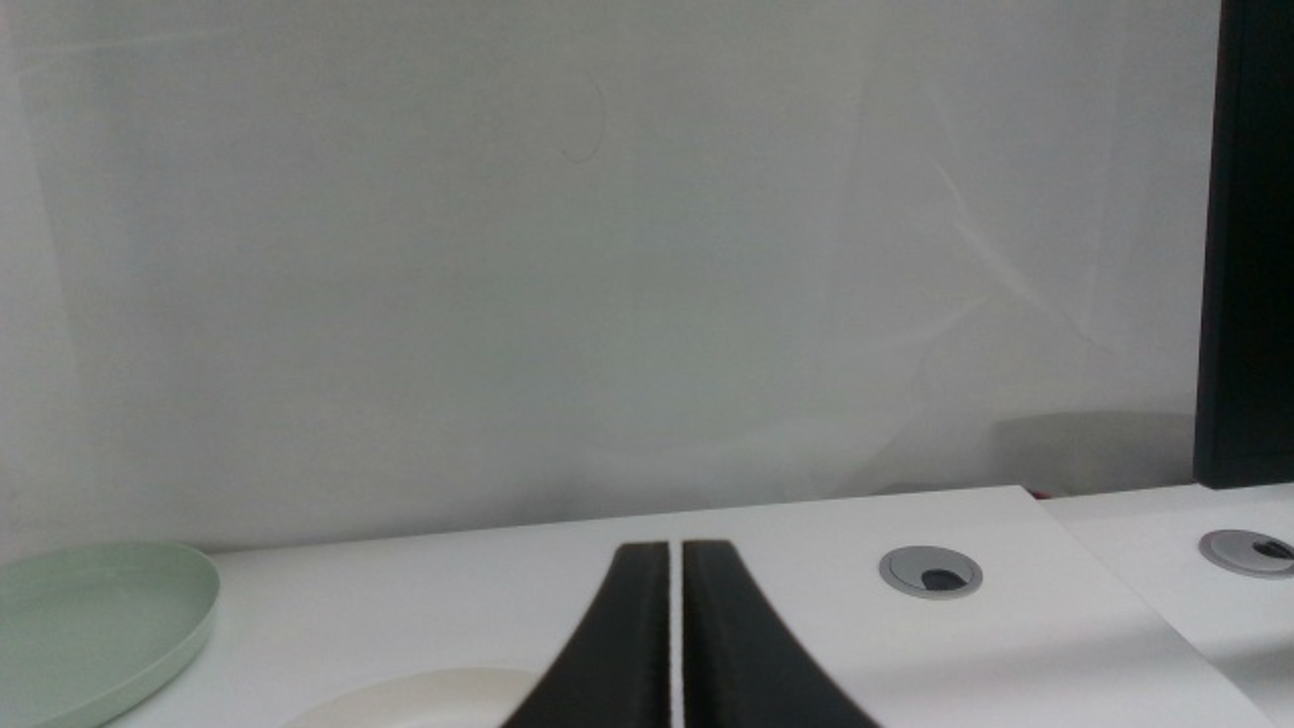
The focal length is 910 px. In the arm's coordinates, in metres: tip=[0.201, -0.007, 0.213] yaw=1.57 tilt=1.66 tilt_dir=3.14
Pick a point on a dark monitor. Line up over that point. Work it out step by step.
Dark monitor: pixel (1246, 330)
Spot straight below the gripper: below the picture
Gap right in the picture ≈ 0.262 m
Gap up in the picture ≈ 0.300 m
Picture right, in the arm's axes = (cos(yaw), sin(yaw)) = (cos(1.57), sin(1.57)) = (0.001, 1.000)
Picture up, in the arm's axes = (-sin(yaw), cos(yaw)) = (-1.000, 0.001)
Move = gap right × picture right + gap up × picture up = 0.262 × (0.001, 1.000) + 0.300 × (-1.000, 0.001) = (-0.300, 0.262) m
Target = tip + move = (0.201, -0.007) + (-0.300, 0.262) = (-0.099, 0.255) m
Distance to move = √((-0.300)² + 0.262²) = 0.398 m
Already lined up (within 0.02 m)? 0.398 ≥ 0.02, so no
